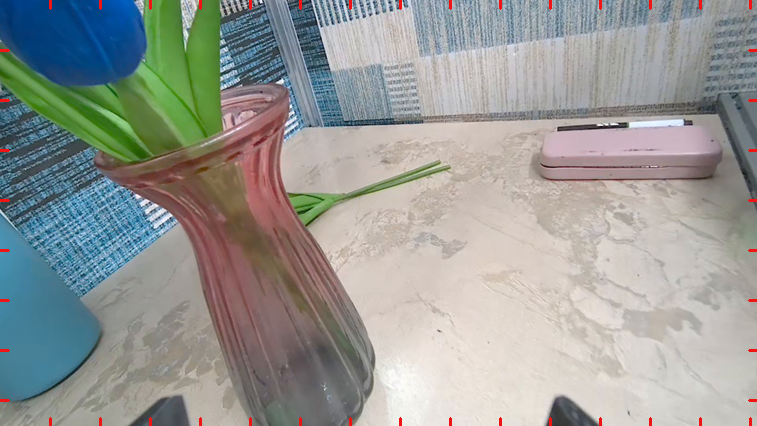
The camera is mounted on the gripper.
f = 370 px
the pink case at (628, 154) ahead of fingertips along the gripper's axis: 323 mm.
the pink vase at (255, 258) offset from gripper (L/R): Left 56 mm.
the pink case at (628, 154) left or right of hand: Right.
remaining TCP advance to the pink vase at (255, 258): 108 mm.
